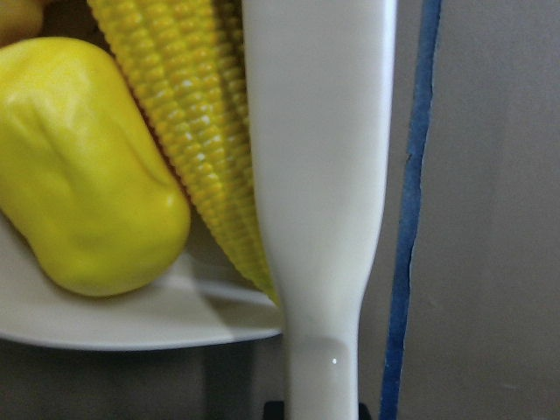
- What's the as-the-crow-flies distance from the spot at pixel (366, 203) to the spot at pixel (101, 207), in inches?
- ~3.5 inches.
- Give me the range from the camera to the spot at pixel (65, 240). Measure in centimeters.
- ~14.0 centimeters.
